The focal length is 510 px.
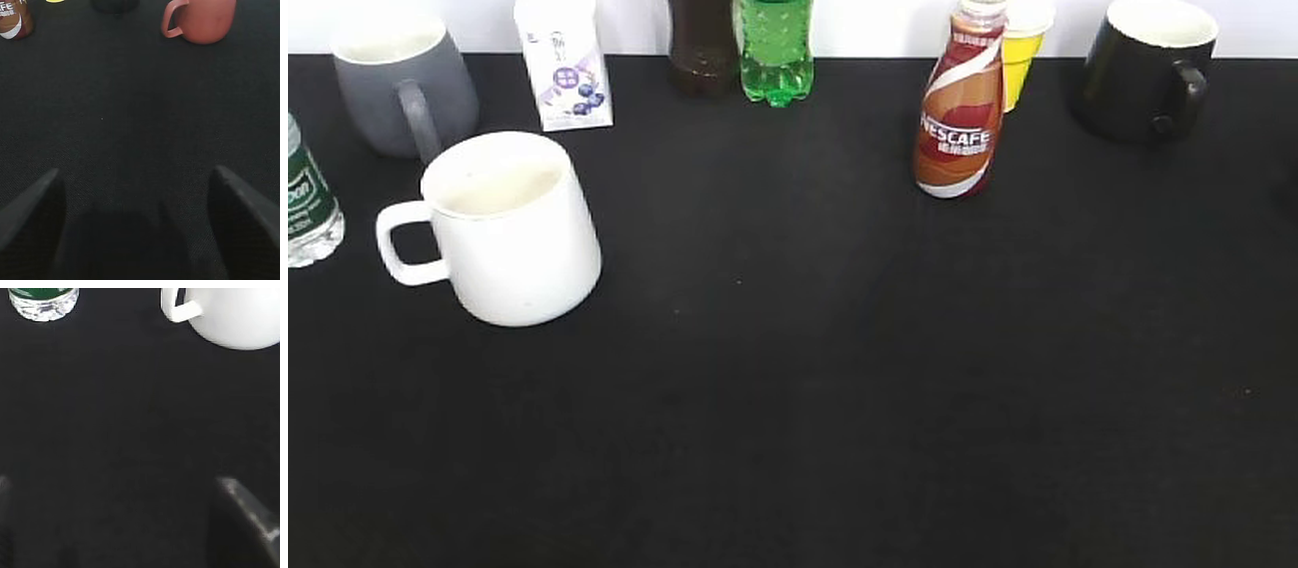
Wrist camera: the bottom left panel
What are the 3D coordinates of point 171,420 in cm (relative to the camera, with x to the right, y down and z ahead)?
(2.2, -0.6, 36.0)

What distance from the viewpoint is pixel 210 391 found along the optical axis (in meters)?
0.376

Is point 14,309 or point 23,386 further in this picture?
point 14,309

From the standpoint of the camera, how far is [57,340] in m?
0.403

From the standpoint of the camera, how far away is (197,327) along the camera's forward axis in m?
0.407

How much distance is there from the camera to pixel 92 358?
39.2 cm

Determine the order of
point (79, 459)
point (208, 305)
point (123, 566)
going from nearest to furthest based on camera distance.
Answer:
1. point (123, 566)
2. point (79, 459)
3. point (208, 305)

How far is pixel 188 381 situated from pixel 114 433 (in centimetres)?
7.2

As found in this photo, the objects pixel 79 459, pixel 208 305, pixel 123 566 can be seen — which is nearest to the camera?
pixel 123 566

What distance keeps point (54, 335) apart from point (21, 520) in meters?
0.163

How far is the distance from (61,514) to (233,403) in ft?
0.478

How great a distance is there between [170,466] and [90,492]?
55 millimetres

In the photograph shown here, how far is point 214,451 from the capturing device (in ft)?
1.136

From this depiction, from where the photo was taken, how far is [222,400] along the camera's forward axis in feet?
1.221

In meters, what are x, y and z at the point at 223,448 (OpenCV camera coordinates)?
(0.055, 0.013, 0.348)

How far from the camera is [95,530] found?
30.9cm

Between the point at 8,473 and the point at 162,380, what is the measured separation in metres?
0.131

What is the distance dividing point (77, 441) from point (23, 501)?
0.180 ft

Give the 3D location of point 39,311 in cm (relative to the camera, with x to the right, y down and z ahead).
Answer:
(-8.2, -9.5, 40.6)

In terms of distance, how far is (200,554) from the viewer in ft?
0.997

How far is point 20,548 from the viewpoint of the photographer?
300 mm
